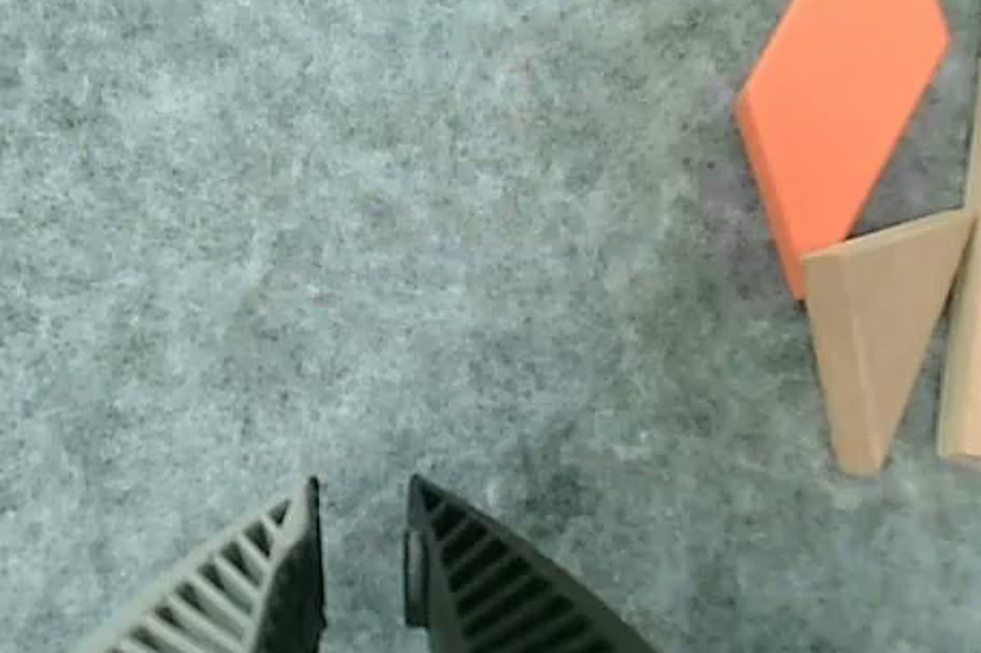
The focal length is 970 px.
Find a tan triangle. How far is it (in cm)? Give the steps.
Location: (885, 322)
Opposite edges: (806, 301), (926, 348)
Apparent size = sqrt((926 - 806)**2 + (348 - 301)**2) = 129 px
Actual size ~ 2.2 cm
Distance = focal length * actual size / apparent size = 970 * 2.2 / 129 = 16.5 cm
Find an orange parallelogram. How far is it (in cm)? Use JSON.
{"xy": [846, 63], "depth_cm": 16.8}
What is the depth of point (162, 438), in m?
0.166
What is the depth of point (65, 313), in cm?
16.9
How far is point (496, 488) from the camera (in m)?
0.166
